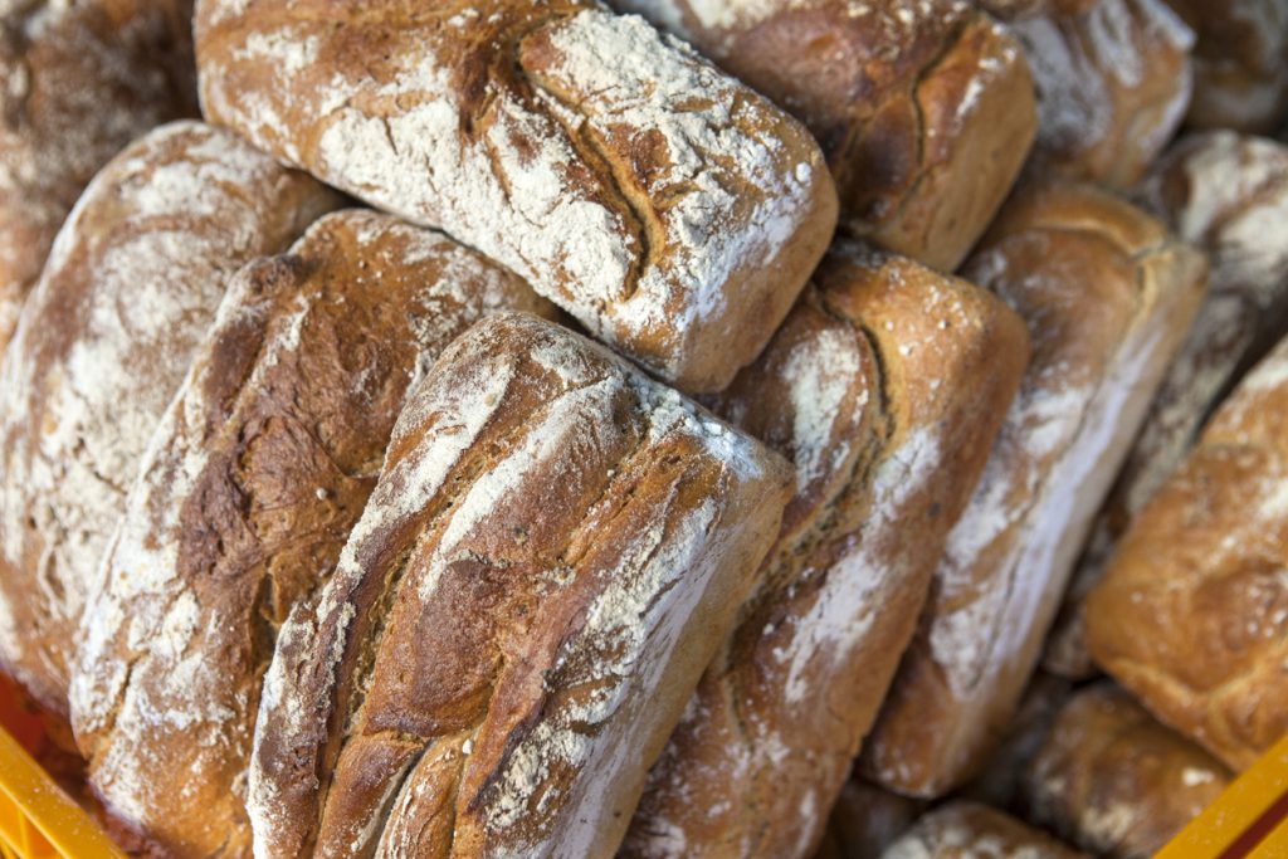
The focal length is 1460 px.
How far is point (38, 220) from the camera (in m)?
0.550
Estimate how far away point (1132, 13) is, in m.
0.598
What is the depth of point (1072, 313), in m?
0.529
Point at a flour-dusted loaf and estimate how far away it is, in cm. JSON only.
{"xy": [1038, 467], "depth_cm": 52.6}
